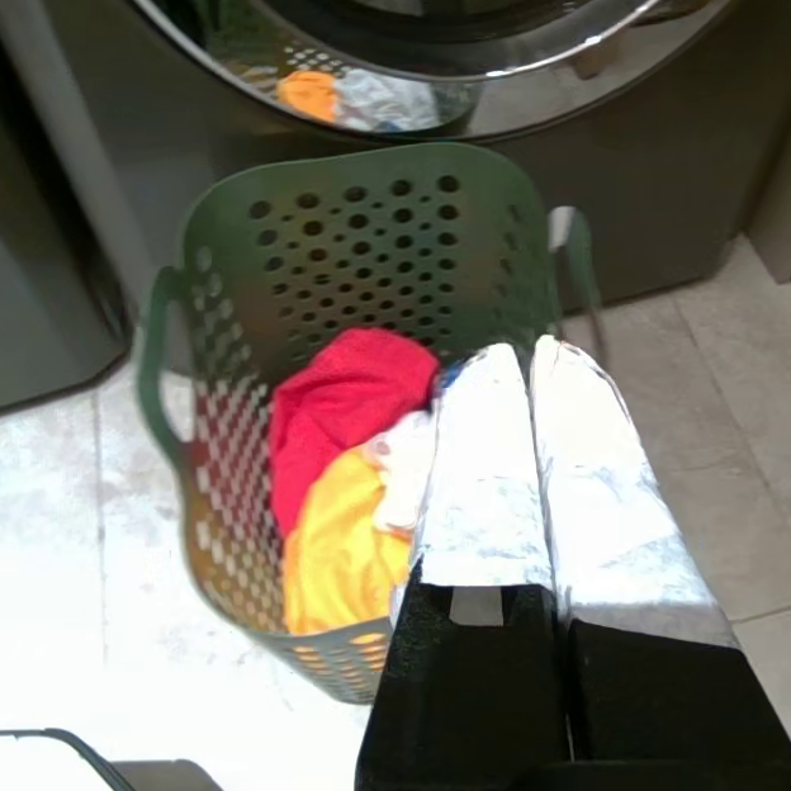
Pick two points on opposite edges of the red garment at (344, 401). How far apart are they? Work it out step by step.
Physical span ≈ 17.9 cm
Edge pixels: (271, 471), (411, 339)
Apparent span = √((411 − 271)² + (471 − 339)²) = 192 px
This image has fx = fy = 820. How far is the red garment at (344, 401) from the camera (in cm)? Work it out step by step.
Depth = focal length × physical span ÷ apparent span = 820 × 17.9 ÷ 192 = 76.4 cm
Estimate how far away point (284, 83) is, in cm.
59.4
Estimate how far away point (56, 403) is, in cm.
87.6
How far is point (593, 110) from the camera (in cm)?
69.3
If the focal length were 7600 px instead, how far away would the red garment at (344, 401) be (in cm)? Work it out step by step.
Depth = focal length × physical span ÷ apparent span = 7600 × 17.9 ÷ 192 = 708.5 cm
